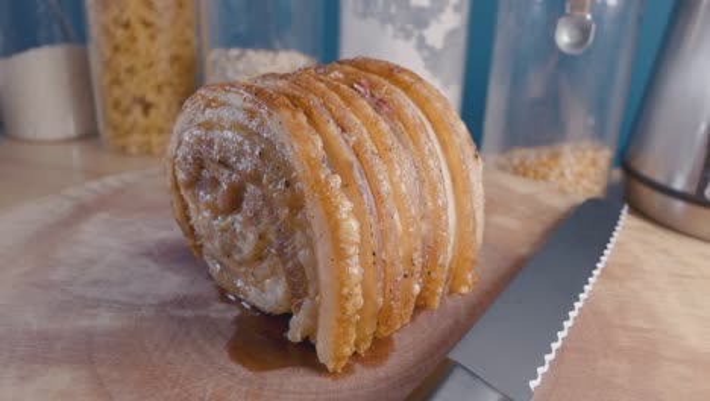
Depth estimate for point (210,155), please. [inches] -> ~19.2 inches
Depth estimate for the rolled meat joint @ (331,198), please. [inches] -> ~17.0 inches
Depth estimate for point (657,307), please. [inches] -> ~20.1 inches
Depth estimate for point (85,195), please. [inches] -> ~24.0 inches
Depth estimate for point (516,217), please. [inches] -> ~24.0 inches
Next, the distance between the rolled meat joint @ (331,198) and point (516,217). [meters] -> ~0.210 meters
